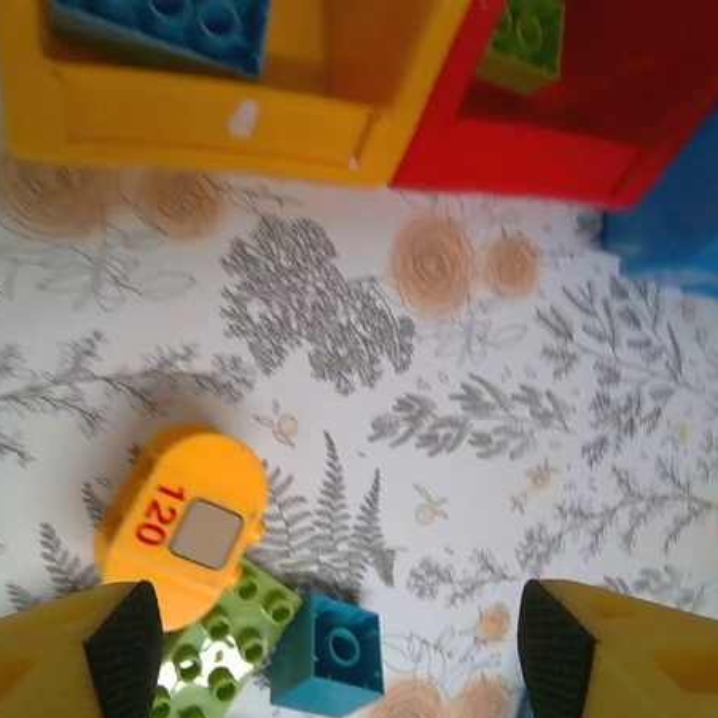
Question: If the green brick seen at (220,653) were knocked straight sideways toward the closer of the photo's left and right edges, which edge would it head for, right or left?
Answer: left

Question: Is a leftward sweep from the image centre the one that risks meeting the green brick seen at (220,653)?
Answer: yes

